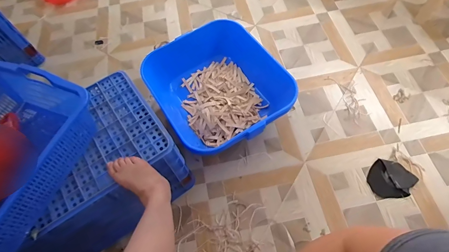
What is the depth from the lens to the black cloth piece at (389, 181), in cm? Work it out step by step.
Edges: (369, 169), (410, 194)
True size across the line of sight ≈ 18.8 cm
Apparent size = √((410 - 369)² + (194 - 169)²) = 48 px
Focal length ≈ 270 px
Distance from the camera = focal length · true size / apparent size = 270 · 18.8 / 48 = 105.8 cm
